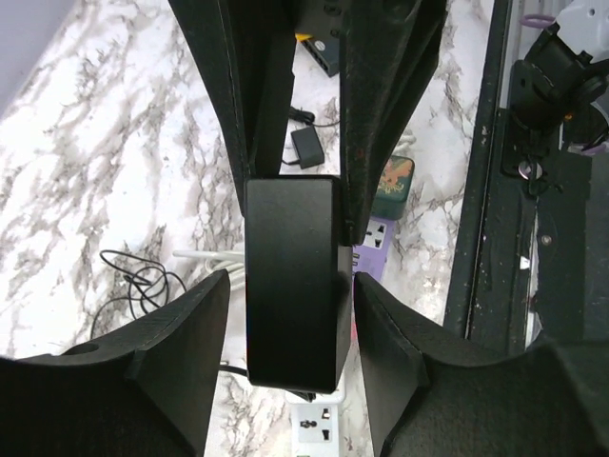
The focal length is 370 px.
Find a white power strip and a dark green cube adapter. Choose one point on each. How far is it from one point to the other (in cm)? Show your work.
White power strip: pixel (316, 433), depth ≈ 38.2 cm
Dark green cube adapter: pixel (396, 180), depth ≈ 40.7 cm
Offset across the image ≈ 27.8 cm
Depth offset = 40.7 - 38.2 = 2.5 cm
Distance = √(offset across the image² + depth offset²) = √(27.8² + 2.5²) = 27.9 cm
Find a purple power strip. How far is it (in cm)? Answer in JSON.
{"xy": [371, 254], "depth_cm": 44.4}
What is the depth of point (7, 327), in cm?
46.7
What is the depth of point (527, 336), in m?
0.43
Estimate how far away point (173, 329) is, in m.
0.09
